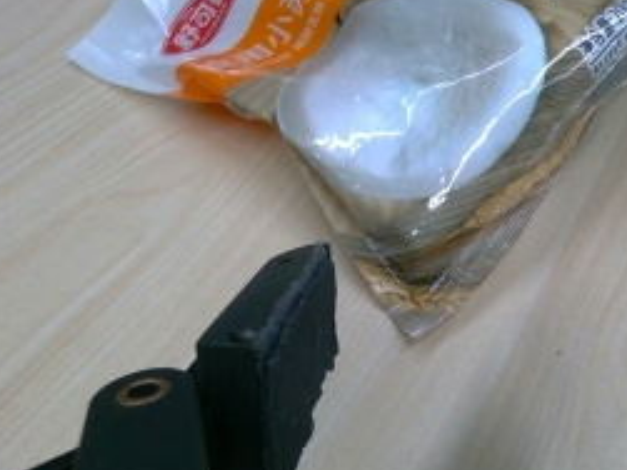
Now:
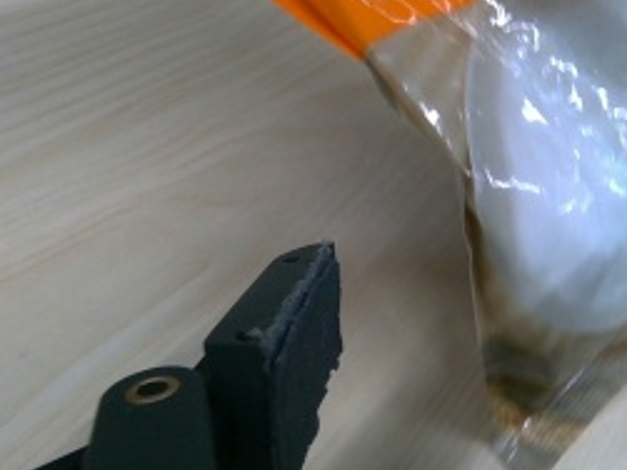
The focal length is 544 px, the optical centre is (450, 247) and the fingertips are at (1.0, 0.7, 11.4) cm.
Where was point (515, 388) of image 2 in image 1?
[395, 266]
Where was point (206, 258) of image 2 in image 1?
[140, 234]
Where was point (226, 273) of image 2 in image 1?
[156, 241]
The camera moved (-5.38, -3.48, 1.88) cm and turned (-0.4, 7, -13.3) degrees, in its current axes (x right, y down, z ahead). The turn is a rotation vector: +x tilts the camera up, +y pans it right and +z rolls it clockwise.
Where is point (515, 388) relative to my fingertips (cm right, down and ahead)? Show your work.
In image 1: (395, 266)
Lens distortion: small
Corrected for the turn = (395, 266) rotated by (0.4, -7, 13.3) degrees = (325, 241)
Shift in x = 325 - 515 = -190 px
Pixels from centre = 325 - 450 = -125 px
Depth = (focal length · move right - pixels from centre · move ahead) / shift = (544 · (-5.38) - (-125) · 1.88) / (-190) = (-2926.72 - (-235)) / (-190) = -2691.72 / (-190) = 14.2 cm
Right of the camera = (x - centre x) · depth / focal length = (515 - 450) · 14.2 / 544 = 1.7 cm
Down from the camera = (y - centre y) · depth / focal length = (388 - 247) · 14.2 / 544 = 3.7 cm
From the fingertips = (right, down, depth) - fingertips = (1.7, 3.7, 14.2) - (1.0, 0.7, 11.4) = (0.7, 3.0, 2.8) cm
Between the fingers? no
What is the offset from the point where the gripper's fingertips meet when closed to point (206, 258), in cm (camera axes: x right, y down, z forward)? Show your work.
In image 1: (140, 234)
Lens distortion: small
Corrected for the turn = (140, 234) rotated by (0.4, -7, 13.3) degrees = (58, 144)
Shift in x = 58 - 206 = -148 px
Pixels from centre = 58 - 450 = -392 px
Depth = (focal length · move right - pixels from centre · move ahead) / shift = (544 · (-5.38) - (-392) · 1.88) / (-148) = (-2926.72 - (-736.96)) / (-148) = -2189.76 / (-148) = 14.8 cm
Right of the camera = (x - centre x) · depth / focal length = (206 - 450) · 14.8 / 544 = -6.6 cm
Down from the camera = (y - centre y) · depth / focal length = (258 - 247) · 14.8 / 544 = 0.3 cm
From the fingertips = (right, down, depth) - fingertips = (-6.6, 0.3, 14.8) - (1.0, 0.7, 11.4) = (-7.6, -0.4, 3.4) cm
Between the fingers? no
